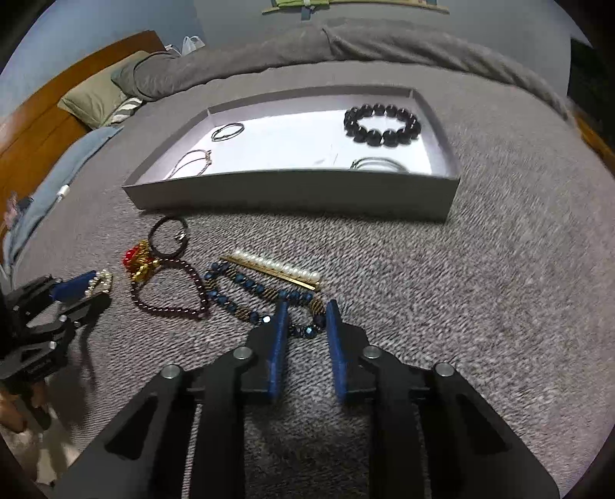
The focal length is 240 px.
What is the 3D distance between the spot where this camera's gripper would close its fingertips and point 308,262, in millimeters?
31

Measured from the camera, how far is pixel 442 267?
4.50 inches

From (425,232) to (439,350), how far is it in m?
0.071

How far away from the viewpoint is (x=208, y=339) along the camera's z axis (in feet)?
0.375

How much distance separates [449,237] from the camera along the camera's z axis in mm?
124

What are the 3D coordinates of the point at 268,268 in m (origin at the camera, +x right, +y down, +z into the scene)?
(-0.021, 0.010, 0.135)

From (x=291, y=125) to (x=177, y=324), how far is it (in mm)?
241

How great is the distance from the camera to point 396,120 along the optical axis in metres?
0.221

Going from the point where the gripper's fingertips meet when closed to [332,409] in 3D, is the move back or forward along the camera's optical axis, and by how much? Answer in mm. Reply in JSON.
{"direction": "back", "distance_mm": 40}

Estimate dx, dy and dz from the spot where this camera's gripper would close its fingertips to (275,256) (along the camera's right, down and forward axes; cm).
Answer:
(-1.8, -3.4, 1.1)

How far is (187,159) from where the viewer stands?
0.258 metres

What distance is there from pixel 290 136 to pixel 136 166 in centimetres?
29.2

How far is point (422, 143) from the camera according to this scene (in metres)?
0.188

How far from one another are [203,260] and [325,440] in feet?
0.427

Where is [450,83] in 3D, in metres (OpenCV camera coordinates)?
(0.292, -0.337, 0.315)

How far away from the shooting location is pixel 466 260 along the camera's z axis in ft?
0.369

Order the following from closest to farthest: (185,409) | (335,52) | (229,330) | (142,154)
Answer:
(185,409) < (229,330) < (142,154) < (335,52)

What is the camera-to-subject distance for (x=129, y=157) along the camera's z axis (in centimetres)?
36.5

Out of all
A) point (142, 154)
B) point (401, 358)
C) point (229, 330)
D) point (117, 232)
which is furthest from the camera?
point (142, 154)

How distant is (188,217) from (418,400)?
198mm

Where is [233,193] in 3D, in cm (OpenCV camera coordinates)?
(-5.0, -4.1, 15.9)

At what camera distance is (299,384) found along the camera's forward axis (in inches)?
3.83

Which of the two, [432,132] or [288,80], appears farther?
[288,80]

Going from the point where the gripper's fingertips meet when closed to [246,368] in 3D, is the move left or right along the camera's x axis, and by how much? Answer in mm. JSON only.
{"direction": "left", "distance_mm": 21}

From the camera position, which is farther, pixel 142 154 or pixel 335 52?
pixel 335 52

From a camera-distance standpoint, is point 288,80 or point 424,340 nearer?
point 424,340

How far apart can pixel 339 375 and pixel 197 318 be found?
90mm
